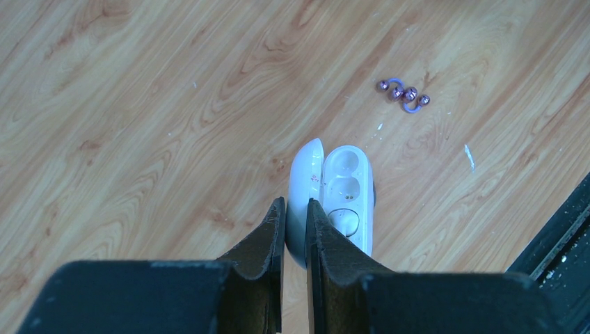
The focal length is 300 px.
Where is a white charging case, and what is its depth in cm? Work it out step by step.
Position in the image: (332, 181)
Endpoints: (288, 202), (373, 205)
Size in the image = √((373 - 288)² + (205 - 202)²) = 85 px
Physical size ≈ 4.3 cm
Depth = focal length · physical size / size in the image = 300 · 4.3 / 85 = 15.2 cm
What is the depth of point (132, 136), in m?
0.35
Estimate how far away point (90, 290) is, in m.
0.03
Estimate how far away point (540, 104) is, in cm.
33.5
